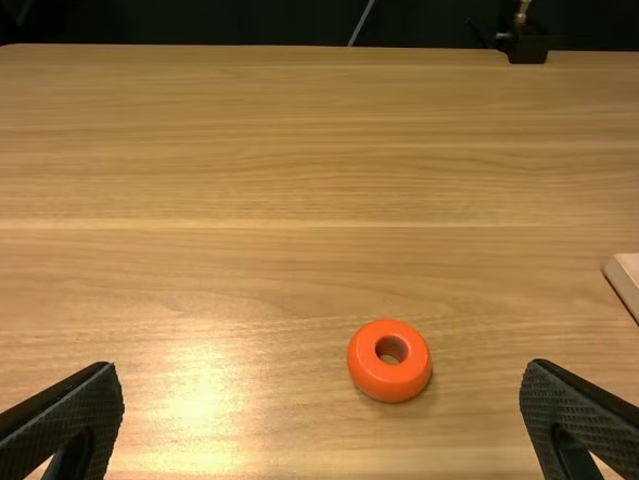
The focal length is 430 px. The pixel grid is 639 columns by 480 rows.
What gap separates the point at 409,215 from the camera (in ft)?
1.05

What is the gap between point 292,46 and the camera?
1.844ft

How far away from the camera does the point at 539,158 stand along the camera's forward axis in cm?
38.2

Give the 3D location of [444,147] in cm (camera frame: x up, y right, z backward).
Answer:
(8.5, 11.5, -39.0)

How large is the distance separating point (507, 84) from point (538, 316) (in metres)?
0.34

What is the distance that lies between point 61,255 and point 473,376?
270 mm

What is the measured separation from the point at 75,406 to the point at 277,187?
0.28 meters

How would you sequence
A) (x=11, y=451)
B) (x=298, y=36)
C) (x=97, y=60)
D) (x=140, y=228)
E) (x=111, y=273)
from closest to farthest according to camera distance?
(x=11, y=451) → (x=111, y=273) → (x=140, y=228) → (x=97, y=60) → (x=298, y=36)

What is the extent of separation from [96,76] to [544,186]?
48.6 cm

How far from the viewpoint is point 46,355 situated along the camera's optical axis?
229mm

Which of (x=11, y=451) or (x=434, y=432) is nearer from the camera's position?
(x=11, y=451)

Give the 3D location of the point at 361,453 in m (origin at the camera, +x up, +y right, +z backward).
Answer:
(-0.100, 0.020, -0.197)

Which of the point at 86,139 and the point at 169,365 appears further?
the point at 86,139

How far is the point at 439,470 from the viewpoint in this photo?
0.19 metres

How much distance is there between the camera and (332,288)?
0.27 metres

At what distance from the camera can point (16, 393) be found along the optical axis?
21.3 cm

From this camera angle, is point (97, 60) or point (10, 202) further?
point (97, 60)

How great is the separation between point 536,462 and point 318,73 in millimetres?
439

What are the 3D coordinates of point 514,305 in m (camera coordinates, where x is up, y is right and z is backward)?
(-0.040, 0.120, -0.261)

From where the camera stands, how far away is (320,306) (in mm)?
258

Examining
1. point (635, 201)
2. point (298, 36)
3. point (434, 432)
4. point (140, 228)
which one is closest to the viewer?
point (434, 432)

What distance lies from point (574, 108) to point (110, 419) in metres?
0.52

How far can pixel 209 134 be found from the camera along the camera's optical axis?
39.8 centimetres
